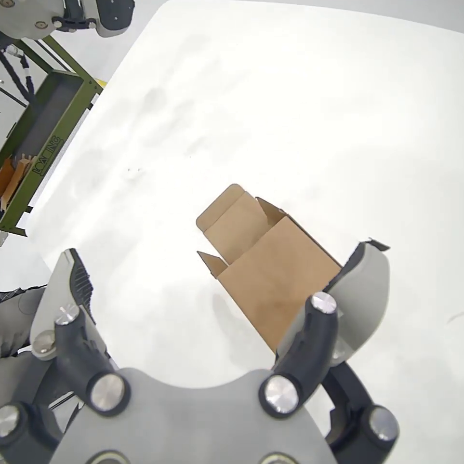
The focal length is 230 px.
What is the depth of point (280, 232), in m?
0.19
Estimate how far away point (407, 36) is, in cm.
25.1
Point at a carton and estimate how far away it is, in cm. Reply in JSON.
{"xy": [271, 264], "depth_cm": 19.3}
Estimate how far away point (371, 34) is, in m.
0.27
